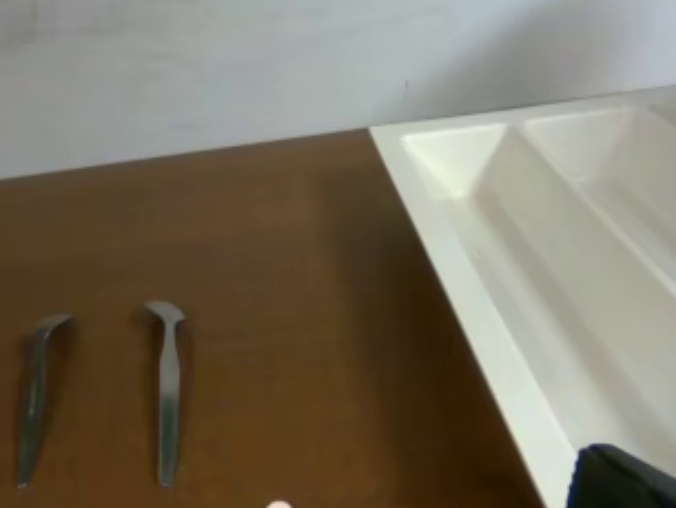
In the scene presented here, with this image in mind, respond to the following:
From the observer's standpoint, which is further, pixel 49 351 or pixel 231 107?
pixel 231 107

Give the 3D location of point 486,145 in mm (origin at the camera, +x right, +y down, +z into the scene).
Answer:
(96, -72, 494)

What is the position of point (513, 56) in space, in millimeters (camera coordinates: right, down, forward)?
(143, -165, 620)

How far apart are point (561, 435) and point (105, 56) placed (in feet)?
1.498

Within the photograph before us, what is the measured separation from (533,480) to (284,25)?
0.430 m

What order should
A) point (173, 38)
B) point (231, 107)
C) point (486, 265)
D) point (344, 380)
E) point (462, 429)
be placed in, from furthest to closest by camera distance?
1. point (231, 107)
2. point (173, 38)
3. point (486, 265)
4. point (344, 380)
5. point (462, 429)

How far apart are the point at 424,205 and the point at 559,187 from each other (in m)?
0.078

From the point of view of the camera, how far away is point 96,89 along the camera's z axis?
57.3 centimetres

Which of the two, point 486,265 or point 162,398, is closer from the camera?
point 162,398

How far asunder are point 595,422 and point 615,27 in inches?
15.77

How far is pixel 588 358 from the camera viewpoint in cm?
37.2

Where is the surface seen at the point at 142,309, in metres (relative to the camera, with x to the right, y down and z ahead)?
(-0.117, 0.033, 0.420)

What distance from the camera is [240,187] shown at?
546 millimetres

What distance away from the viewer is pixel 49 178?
1.935ft

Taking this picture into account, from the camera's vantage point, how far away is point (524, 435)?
0.263m

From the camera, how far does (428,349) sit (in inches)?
14.85

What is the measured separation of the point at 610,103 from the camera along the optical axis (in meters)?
0.502

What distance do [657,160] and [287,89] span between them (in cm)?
28.2

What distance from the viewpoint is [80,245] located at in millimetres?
490

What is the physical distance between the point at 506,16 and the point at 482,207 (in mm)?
196

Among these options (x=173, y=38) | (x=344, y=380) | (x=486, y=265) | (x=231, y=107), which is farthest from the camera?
(x=231, y=107)

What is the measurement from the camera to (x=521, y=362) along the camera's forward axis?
11.84 inches

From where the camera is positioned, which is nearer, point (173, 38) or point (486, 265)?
point (486, 265)
